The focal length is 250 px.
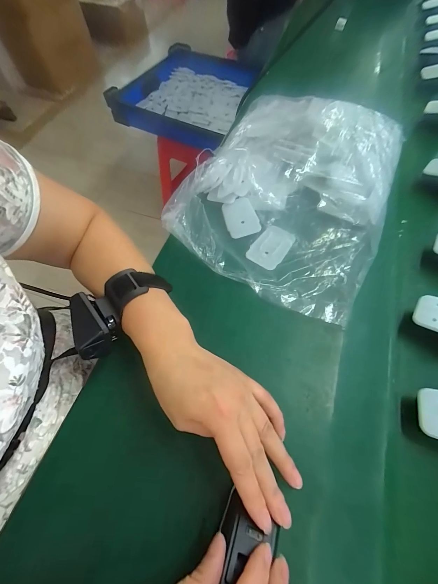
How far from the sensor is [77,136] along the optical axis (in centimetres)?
178.2

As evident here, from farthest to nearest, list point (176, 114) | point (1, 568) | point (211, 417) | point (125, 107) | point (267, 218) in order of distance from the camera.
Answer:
point (176, 114)
point (125, 107)
point (267, 218)
point (1, 568)
point (211, 417)

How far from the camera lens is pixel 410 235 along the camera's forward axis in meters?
0.35

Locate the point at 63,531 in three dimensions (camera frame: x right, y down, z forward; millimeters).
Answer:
(-135, 208, 221)

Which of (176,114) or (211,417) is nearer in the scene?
(211,417)

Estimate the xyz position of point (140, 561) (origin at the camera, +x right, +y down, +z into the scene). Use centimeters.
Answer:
(-6.3, 21.4, 20.2)

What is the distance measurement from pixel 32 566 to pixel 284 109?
599mm

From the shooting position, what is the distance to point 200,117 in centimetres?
89.1

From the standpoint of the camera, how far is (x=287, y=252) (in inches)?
13.16

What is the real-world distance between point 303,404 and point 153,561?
0.18 m

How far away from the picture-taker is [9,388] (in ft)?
0.54

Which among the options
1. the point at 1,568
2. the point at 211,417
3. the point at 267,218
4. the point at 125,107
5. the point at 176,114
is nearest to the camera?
the point at 211,417

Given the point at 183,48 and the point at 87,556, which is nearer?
the point at 87,556

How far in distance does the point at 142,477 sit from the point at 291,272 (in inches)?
10.63

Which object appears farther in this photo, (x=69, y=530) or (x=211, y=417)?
(x=69, y=530)

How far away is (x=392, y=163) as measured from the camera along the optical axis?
0.36 metres

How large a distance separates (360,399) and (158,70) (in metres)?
1.24

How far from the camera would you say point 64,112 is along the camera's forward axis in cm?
170.4

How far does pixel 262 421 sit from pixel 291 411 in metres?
0.06

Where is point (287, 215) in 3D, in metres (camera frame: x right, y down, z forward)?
(0.098, -0.109, 0.363)

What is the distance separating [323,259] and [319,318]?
84mm

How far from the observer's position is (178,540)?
208 millimetres

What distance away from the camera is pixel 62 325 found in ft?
1.12
